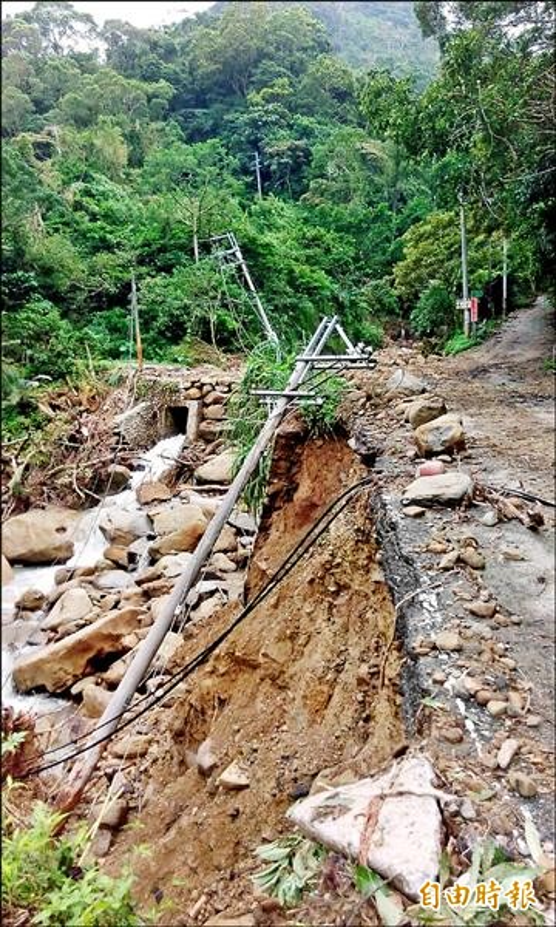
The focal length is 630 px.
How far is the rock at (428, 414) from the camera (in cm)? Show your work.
Opposite edges: (405, 419), (444, 400)
Actual size ≈ 31.4 cm
Size in pixels = √((444 − 405)² + (419 − 400)²) = 43 px
Depth = focal length × actual size / size in pixels = 630 × 31.4 / 43 = 460.0 cm
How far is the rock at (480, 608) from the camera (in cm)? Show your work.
Opposite edges: (467, 608), (496, 610)
Actual size ≈ 12.1 cm
Size in pixels = √((496 − 467)² + (610 − 608)²) = 29 px
Depth = focal length × actual size / size in pixels = 630 × 12.1 / 29 = 262.9 cm
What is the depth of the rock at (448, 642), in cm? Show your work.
Opposite edges: (434, 641), (461, 641)
Actual size ≈ 10.7 cm
Size in pixels = 461 − 434 = 27 px
Depth = focal length × actual size / size in pixels = 630 × 10.7 / 27 = 249.7 cm
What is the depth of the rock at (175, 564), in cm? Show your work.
Opposite edges: (155, 566), (187, 566)
Actual size ≈ 33.9 cm
Size in pixels = 187 − 155 = 32 px
Depth = focal length × actual size / size in pixels = 630 × 33.9 / 32 = 667.4 cm
